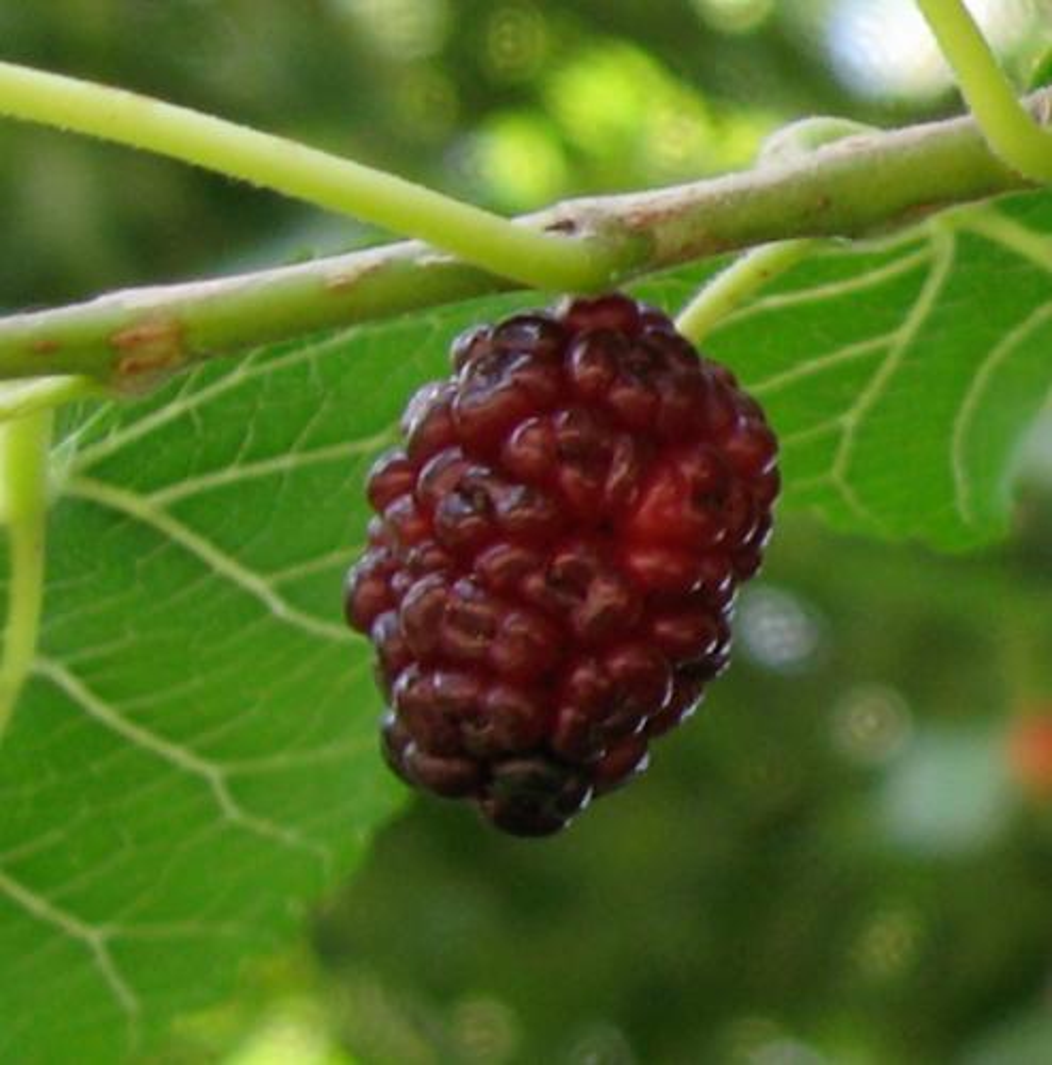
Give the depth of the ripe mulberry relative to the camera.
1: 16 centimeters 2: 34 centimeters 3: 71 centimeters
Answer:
1
